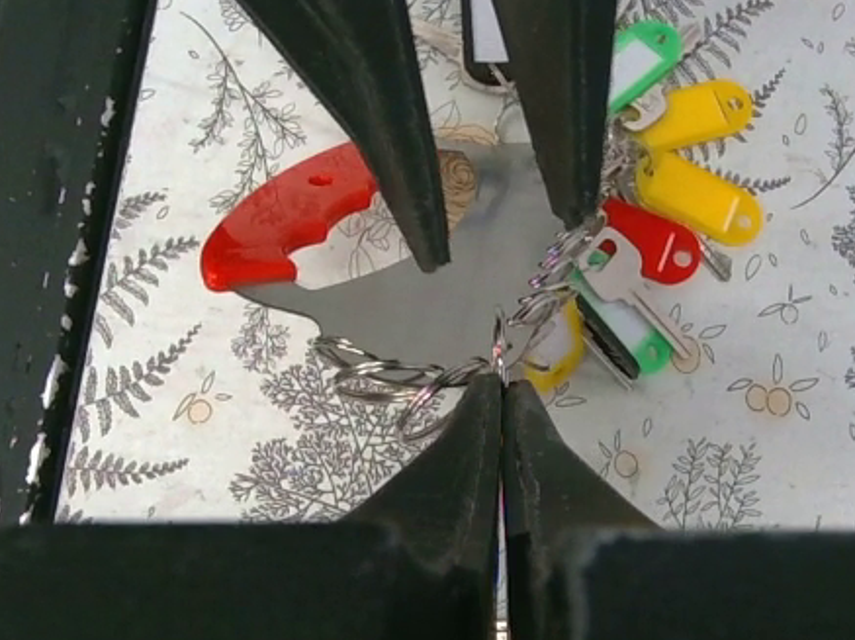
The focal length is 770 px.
Query: Would the silver key at (x=615, y=282) be on the right or left hand side of a person looking over the camera's shoulder?
Result: right
Query: Suppose two grippers wait at opposite side edges of the image. Which one, left or right, has the longer reach to the green tag at (x=646, y=47)?
Result: left
Query: If the left side of the image is trimmed away right up to the gripper, is the green tag at (x=646, y=47) removed?
Result: no
